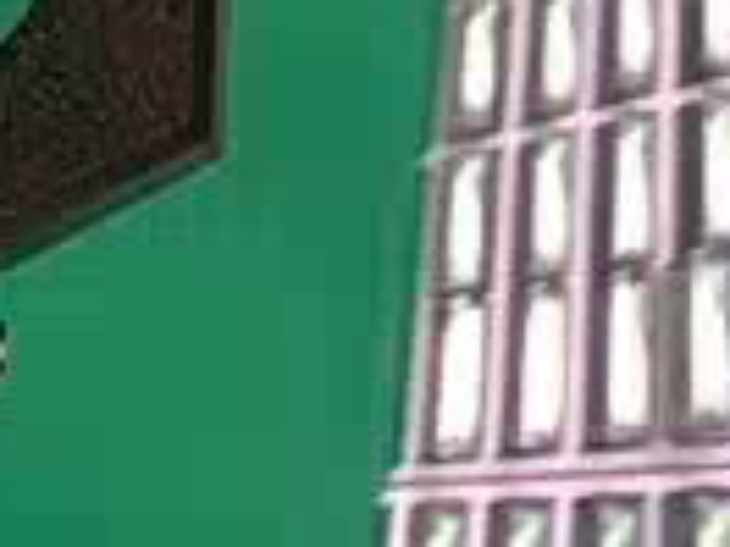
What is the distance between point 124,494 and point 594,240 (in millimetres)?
220

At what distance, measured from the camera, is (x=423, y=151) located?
23.75 inches

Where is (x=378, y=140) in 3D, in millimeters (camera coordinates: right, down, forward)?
(8, -65, 588)

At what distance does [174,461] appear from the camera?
49.3 cm

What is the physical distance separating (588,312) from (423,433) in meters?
0.096

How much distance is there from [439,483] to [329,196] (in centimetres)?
14.2

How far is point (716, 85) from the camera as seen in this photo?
50.1 centimetres

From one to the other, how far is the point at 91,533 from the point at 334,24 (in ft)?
0.867

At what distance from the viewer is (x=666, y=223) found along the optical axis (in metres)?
0.493

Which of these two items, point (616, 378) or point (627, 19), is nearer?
point (616, 378)

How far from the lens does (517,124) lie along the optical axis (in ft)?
1.861

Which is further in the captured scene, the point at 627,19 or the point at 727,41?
the point at 627,19

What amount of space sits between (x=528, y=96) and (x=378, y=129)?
0.076 m

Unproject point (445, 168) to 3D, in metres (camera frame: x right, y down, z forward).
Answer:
(0.040, -0.052, 0.587)

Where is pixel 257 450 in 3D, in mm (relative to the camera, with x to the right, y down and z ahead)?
(-44, 74, 514)

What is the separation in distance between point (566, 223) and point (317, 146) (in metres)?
0.124

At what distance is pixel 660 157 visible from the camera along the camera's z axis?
50.8 cm

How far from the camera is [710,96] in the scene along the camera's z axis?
50.2cm

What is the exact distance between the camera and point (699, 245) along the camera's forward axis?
48.3 cm

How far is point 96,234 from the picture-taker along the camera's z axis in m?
0.495
